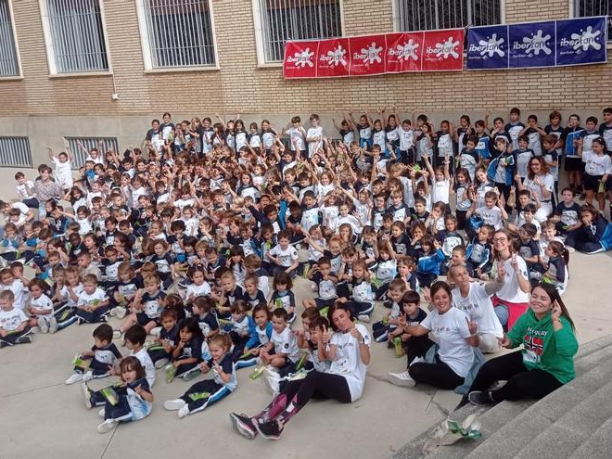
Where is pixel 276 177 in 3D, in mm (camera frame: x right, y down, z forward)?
(-500, -893, 13207)

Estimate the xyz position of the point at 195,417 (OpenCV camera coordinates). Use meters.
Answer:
(-1.03, 1.75, 7.18)

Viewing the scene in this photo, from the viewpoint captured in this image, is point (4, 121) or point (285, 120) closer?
point (285, 120)

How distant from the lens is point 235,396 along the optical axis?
294 inches

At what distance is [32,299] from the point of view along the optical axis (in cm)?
1003

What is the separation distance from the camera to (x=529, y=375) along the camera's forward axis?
5988 mm

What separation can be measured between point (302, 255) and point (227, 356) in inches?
168

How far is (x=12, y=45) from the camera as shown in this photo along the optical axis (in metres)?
22.2

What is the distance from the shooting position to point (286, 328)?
784 cm

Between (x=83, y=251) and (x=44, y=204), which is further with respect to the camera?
(x=44, y=204)

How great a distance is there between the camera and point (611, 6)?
42.6ft

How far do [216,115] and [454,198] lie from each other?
6950 mm

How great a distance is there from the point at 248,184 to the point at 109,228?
2.36 meters

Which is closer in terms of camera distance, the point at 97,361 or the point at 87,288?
the point at 97,361

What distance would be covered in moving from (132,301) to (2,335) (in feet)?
5.20

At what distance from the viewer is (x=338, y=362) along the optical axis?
278 inches

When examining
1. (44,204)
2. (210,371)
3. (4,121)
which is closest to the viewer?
(210,371)

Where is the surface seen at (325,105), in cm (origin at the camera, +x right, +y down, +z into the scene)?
(44, -273, 1680)

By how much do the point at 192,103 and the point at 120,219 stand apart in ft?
22.8

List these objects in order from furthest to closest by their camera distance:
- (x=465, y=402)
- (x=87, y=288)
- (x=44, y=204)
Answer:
(x=44, y=204) → (x=87, y=288) → (x=465, y=402)

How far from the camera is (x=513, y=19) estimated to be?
546 inches

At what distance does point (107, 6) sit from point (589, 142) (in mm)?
12758

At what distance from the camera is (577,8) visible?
13327 mm
